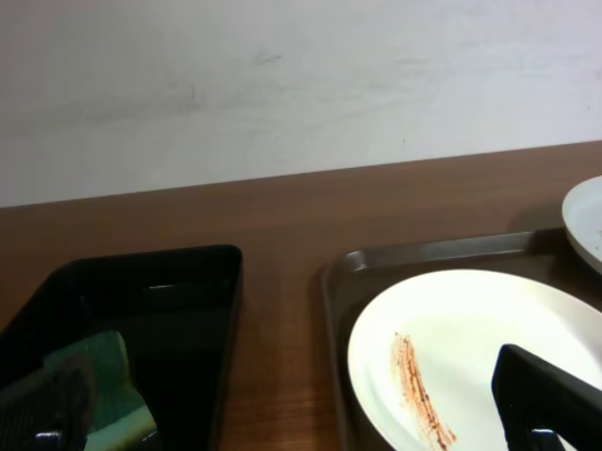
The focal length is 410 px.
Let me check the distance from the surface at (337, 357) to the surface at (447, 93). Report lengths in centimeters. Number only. 43.1
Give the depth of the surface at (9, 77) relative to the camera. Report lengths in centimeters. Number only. 55.4
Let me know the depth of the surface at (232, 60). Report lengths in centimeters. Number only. 54.9
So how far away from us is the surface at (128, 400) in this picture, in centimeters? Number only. 26.7
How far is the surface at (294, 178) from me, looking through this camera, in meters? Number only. 0.619
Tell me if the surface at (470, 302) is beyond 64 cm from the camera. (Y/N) N
